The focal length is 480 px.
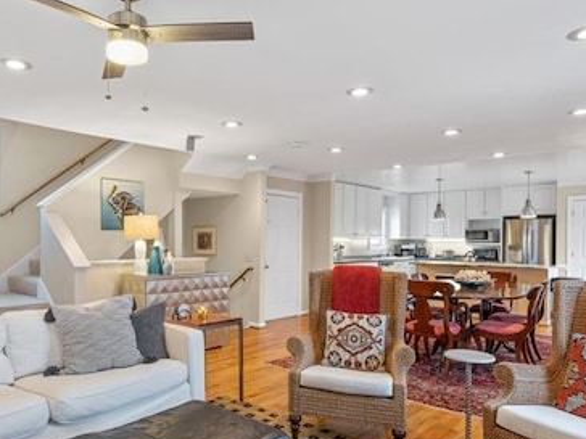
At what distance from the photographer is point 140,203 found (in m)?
6.93

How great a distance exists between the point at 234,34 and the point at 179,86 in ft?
5.30

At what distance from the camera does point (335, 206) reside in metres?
8.29

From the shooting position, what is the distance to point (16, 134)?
21.0 ft

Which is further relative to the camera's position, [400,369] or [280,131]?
[280,131]

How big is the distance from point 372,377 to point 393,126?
2.60 metres

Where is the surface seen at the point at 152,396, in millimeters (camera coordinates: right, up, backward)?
(-892, -1116, -2915)

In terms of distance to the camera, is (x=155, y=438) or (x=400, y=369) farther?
(x=400, y=369)

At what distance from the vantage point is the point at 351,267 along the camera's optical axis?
12.0 feet

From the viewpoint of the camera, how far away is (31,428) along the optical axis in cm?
229

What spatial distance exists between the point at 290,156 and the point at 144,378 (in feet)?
13.6

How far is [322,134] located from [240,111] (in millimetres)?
1188

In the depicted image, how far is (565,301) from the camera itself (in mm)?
2974

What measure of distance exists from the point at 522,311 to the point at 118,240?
6417mm

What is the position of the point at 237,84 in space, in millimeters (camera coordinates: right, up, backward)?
(-411, 961, -3463)

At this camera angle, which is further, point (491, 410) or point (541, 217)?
point (541, 217)

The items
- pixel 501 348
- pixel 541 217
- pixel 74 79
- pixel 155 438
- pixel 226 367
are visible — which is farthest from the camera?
pixel 541 217

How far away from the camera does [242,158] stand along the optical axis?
6.58 m

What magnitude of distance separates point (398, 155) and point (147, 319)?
4.13 meters

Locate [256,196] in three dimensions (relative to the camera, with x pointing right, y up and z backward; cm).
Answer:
(-57, 33, -716)

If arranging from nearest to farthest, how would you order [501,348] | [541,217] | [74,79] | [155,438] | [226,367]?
[155,438], [74,79], [226,367], [501,348], [541,217]

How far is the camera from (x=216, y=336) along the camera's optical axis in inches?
224

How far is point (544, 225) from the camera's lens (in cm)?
894
